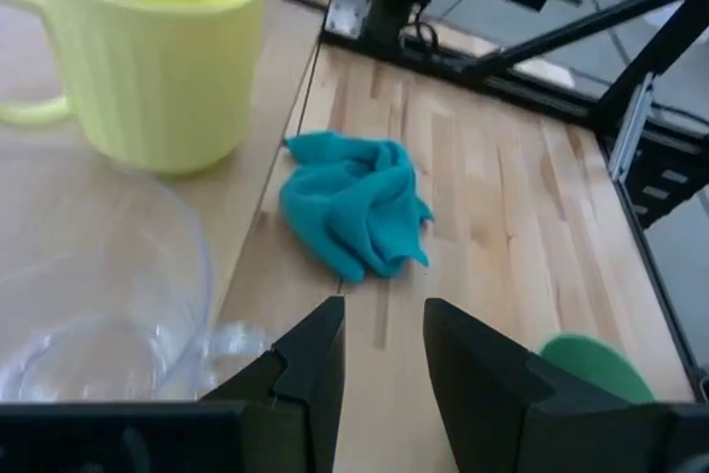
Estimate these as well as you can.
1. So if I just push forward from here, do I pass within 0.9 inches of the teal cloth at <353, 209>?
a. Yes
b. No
b. No
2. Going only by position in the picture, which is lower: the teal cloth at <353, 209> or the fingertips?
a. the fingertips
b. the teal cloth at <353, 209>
a. the fingertips
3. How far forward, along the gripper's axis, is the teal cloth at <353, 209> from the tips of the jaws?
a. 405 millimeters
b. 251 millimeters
b. 251 millimeters
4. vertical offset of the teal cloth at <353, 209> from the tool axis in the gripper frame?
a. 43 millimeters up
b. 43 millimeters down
b. 43 millimeters down
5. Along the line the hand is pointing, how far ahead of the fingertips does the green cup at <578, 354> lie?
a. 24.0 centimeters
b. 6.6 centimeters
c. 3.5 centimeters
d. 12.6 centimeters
d. 12.6 centimeters
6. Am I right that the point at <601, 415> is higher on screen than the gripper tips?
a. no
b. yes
a. no
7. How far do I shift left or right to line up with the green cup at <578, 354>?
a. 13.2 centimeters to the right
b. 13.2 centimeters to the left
a. 13.2 centimeters to the right
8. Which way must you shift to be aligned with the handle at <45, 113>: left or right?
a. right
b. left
b. left
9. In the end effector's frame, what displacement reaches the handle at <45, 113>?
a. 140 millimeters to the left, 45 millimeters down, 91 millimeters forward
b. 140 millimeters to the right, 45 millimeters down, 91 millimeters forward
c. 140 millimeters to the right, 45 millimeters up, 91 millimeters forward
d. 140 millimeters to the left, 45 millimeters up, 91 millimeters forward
d. 140 millimeters to the left, 45 millimeters up, 91 millimeters forward
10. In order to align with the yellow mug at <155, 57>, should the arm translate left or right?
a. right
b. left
b. left
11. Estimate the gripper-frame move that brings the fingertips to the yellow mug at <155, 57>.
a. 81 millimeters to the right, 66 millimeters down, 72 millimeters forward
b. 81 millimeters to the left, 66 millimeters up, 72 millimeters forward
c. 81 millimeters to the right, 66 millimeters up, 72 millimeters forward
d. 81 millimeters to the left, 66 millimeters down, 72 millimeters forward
b. 81 millimeters to the left, 66 millimeters up, 72 millimeters forward
